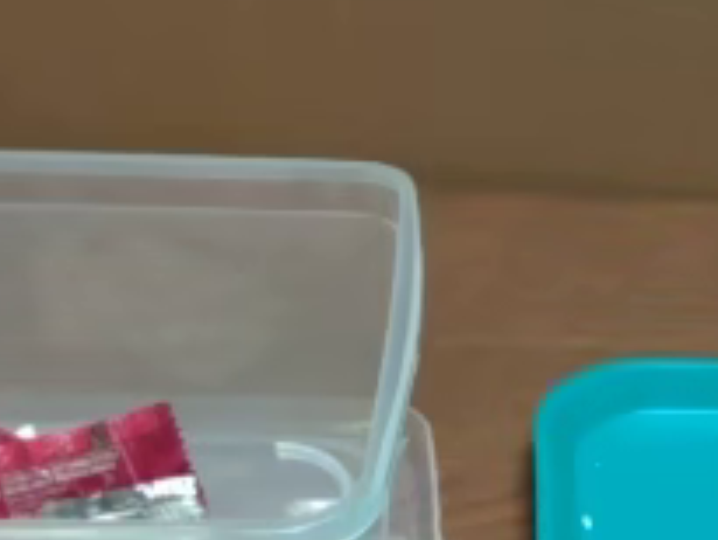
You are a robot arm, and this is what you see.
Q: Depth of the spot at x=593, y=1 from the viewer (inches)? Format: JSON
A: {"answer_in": 22.4}
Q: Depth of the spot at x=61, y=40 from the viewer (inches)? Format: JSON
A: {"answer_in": 24.7}
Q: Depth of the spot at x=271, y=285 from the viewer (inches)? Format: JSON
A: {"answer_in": 15.3}
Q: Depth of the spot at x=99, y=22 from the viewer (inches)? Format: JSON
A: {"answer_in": 24.3}
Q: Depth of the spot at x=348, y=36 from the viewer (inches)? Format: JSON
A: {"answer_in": 23.6}
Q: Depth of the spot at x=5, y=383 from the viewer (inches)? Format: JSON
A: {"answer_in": 16.7}
